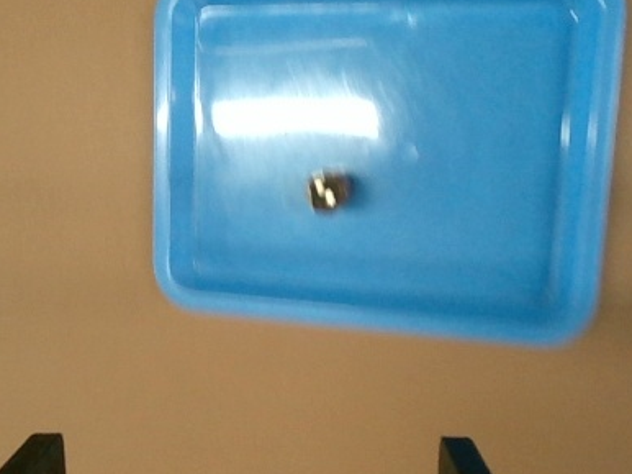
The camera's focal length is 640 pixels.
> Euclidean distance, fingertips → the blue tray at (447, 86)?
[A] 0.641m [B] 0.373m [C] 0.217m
B
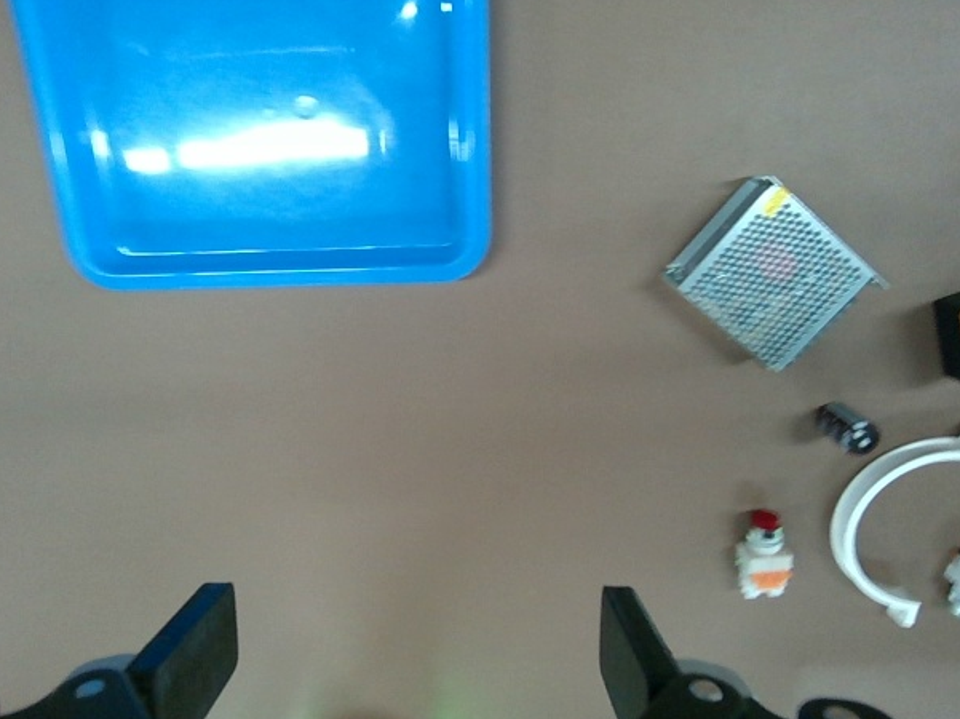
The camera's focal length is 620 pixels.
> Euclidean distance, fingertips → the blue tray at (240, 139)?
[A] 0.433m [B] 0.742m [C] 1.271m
A
